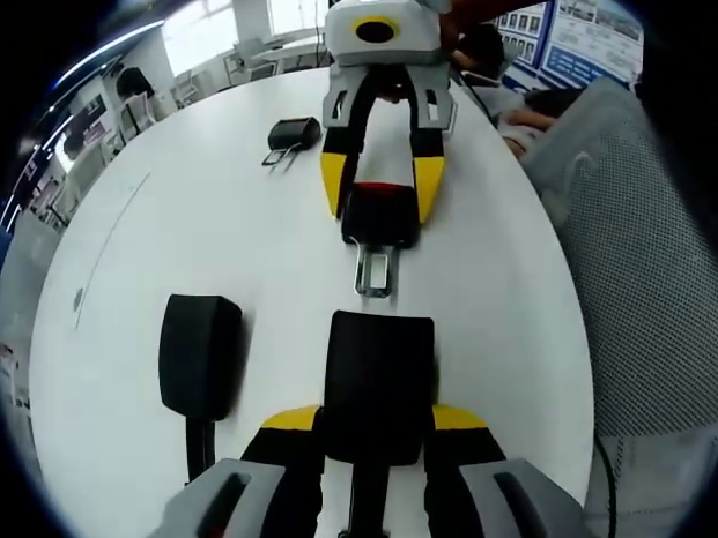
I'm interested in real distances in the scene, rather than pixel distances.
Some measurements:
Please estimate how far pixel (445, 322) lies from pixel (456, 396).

About 4.5 cm

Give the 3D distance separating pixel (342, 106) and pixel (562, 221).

About 23.7 cm

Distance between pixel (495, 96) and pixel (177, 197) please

About 105.9 cm

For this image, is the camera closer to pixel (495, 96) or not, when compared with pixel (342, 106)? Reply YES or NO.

NO

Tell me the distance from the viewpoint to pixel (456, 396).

About 11.5 cm

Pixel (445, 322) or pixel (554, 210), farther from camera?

Pixel (554, 210)

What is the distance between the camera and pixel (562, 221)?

About 18.8 cm

